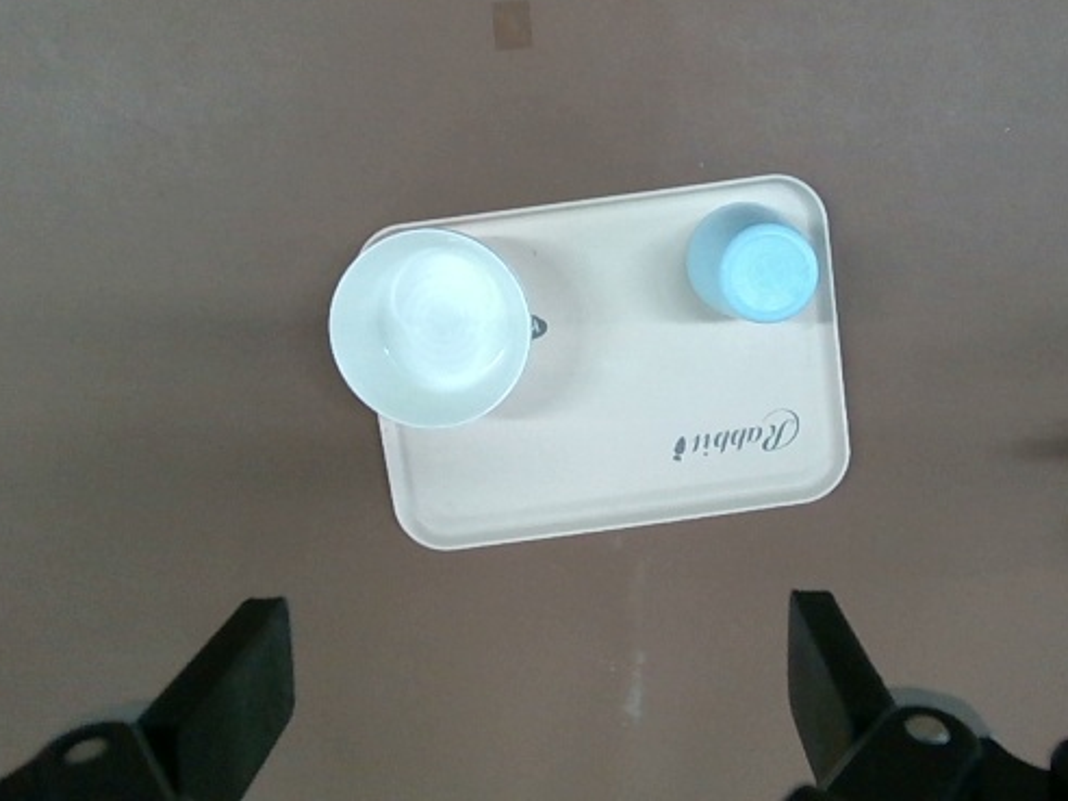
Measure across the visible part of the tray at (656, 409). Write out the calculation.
Physical size ~ 22.1 cm
Opposite edges: (586, 199), (630, 526)
Size in pixels = sqrt((630 - 586)**2 + (526 - 199)**2) = 330 px
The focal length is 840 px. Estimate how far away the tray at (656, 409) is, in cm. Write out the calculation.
Depth = focal length * physical size / size in pixels = 840 * 22.1 / 330 = 56.3 cm
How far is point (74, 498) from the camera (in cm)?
56.7
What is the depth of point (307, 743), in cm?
58.9
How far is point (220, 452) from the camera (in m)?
0.564
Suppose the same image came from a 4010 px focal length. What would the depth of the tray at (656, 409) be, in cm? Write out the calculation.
Depth = focal length * physical size / size in pixels = 4010 * 22.1 / 330 = 268.5 cm
